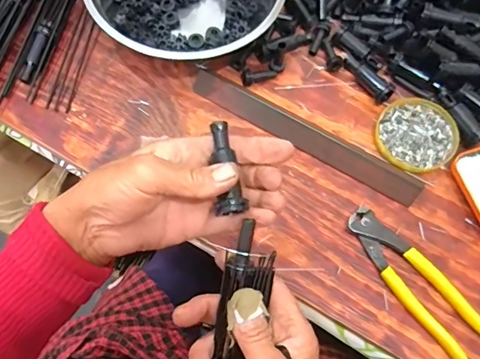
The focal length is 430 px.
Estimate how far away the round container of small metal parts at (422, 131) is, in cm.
46.6
